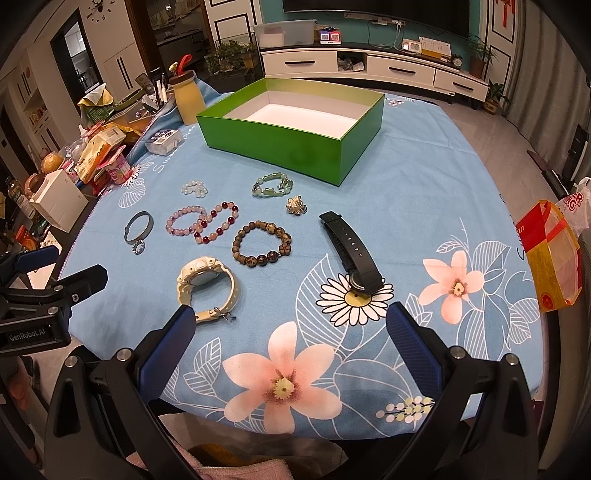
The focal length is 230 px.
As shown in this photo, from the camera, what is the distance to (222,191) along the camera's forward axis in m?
0.315

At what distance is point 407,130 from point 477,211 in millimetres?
213

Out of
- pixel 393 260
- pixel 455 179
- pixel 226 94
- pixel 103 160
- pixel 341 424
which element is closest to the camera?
pixel 341 424

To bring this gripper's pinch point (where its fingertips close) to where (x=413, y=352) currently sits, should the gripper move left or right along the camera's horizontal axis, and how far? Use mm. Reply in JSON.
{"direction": "right", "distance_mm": 50}

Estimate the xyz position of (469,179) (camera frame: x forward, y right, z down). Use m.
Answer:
(0.285, 0.297, -0.102)

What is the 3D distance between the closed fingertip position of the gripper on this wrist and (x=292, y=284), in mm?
97

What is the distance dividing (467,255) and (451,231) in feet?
0.126

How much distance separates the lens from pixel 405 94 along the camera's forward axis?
1.459 meters

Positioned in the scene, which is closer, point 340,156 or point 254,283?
point 254,283

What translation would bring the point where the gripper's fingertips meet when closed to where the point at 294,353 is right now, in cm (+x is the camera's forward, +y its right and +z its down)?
(5.8, 0.1, 6.6)

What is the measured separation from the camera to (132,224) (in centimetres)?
30.4

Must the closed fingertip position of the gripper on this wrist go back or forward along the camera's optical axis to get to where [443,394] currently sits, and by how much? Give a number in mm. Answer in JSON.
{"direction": "back", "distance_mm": 84}

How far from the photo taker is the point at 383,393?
15.5 cm

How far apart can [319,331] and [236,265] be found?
11.3 cm

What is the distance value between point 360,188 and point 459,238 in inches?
5.91

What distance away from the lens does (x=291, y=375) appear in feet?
0.578

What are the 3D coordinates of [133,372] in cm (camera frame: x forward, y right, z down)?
(5.6, -5.7, 4.7)

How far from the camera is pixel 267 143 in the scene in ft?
0.985

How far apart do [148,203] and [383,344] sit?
390 millimetres

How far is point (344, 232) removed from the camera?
222 millimetres

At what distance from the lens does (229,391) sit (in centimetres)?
17.0

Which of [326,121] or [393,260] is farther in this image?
[326,121]

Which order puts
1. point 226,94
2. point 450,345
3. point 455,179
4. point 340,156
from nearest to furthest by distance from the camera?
point 450,345 < point 340,156 < point 455,179 < point 226,94

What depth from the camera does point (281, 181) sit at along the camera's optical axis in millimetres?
313

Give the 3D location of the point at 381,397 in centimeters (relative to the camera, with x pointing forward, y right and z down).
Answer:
(15.4, 7.8, 13.9)

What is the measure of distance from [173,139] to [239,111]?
0.153 m
